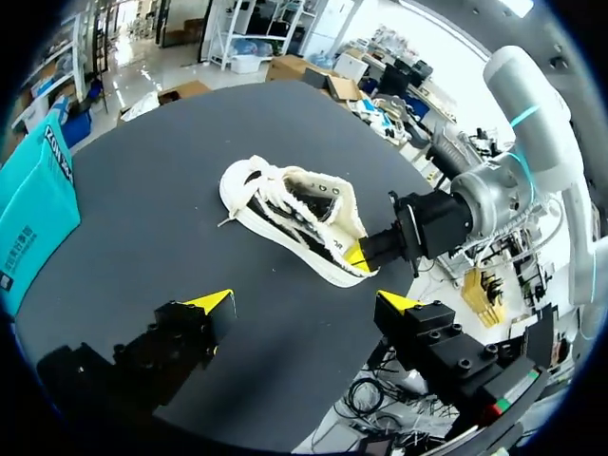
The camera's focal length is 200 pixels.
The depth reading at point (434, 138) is 102.8 cm.
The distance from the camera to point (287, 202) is 22.0 cm.
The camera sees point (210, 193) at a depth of 28.5 cm.
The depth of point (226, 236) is 26.3 cm.
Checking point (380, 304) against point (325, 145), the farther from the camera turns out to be point (325, 145).
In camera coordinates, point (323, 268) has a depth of 25.9 cm.
